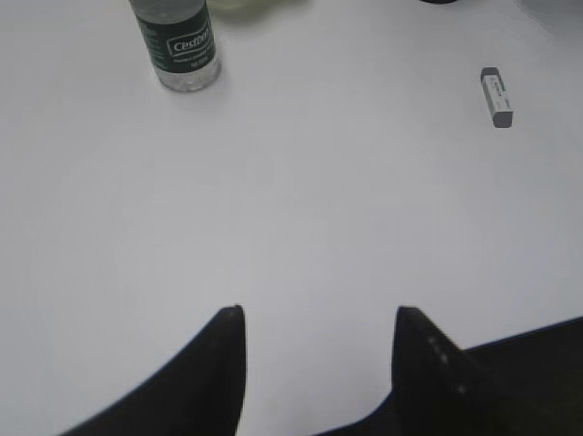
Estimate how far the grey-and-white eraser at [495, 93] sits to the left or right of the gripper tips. Seen from the wrist camera, the grey-and-white eraser at [495, 93] is offset from the fingertips by 16.6 cm to the right.
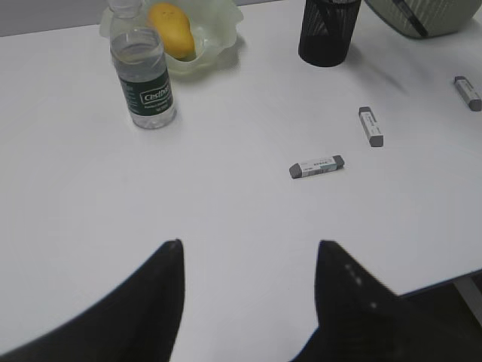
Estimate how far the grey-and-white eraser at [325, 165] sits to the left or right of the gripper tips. Seen from the wrist camera, the grey-and-white eraser at [325, 165] is offset from the fingertips by 9.5 cm to the right.
